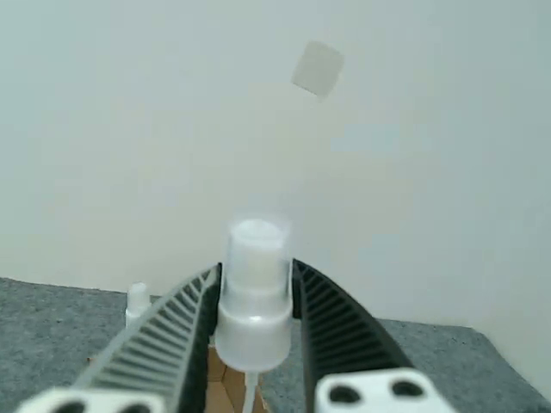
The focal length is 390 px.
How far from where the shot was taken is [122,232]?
1.949ft

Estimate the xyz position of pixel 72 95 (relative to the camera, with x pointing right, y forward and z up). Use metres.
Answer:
(-0.265, 0.512, 0.151)

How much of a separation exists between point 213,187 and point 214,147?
62mm

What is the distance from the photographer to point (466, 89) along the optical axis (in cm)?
61.4

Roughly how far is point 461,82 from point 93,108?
21.46 inches

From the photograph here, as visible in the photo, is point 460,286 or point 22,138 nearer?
point 22,138

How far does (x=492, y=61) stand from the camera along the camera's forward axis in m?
0.605

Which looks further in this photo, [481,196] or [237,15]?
[481,196]

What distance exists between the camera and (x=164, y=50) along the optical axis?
517mm

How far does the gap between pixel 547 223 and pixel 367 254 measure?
0.353 m

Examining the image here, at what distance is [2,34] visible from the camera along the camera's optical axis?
0.471 metres

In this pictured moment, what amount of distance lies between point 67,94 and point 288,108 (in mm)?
299

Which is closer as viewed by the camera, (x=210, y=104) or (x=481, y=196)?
(x=210, y=104)

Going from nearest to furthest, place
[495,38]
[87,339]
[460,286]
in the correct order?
[87,339]
[495,38]
[460,286]

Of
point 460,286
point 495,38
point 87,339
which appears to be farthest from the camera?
point 460,286

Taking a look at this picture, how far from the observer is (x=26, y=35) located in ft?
1.566

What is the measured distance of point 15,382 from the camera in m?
0.396

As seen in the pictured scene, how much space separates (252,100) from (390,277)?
42.8 centimetres

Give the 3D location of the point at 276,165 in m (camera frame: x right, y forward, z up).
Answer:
(0.004, 0.607, 0.070)

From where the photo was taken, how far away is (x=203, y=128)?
1.840ft

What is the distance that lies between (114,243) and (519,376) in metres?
0.747

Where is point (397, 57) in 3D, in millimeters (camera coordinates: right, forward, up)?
(183, 579, 228)

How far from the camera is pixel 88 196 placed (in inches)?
22.18
